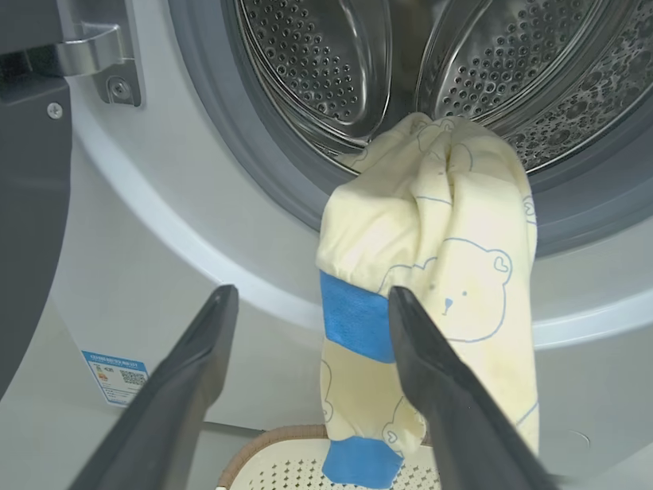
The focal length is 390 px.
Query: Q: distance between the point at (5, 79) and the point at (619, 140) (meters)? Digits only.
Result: 0.364
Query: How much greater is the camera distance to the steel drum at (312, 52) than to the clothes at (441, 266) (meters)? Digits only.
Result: 0.326
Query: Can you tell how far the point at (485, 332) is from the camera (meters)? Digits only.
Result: 0.206
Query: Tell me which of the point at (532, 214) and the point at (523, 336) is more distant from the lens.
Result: point at (532, 214)
